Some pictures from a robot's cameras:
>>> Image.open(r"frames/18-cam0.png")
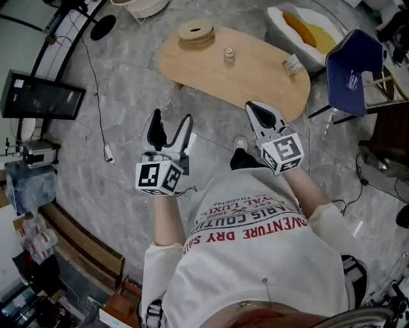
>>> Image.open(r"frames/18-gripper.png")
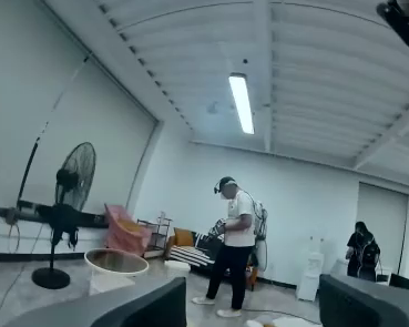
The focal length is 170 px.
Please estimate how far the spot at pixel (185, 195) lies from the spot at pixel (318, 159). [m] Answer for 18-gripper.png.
3.2
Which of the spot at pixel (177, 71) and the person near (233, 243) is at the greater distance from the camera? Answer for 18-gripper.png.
spot at pixel (177, 71)
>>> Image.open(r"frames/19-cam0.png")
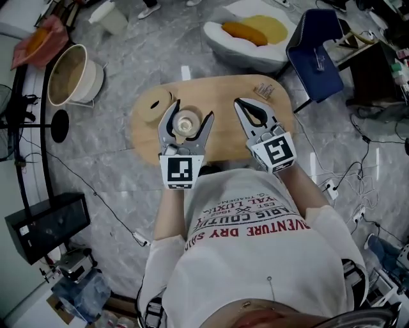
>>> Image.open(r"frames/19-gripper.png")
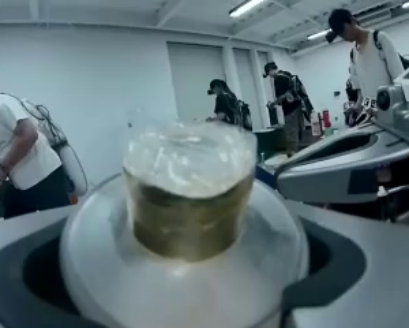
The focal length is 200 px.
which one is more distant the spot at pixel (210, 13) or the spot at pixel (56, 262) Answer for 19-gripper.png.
spot at pixel (210, 13)
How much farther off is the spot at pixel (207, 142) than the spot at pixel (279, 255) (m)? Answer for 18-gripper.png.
1.4
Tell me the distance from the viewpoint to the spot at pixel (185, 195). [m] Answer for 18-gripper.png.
4.0
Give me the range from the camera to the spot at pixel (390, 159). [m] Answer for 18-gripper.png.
2.1
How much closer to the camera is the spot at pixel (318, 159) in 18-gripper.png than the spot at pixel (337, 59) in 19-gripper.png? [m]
1.8
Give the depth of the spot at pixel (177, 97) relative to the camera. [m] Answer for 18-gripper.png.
3.2
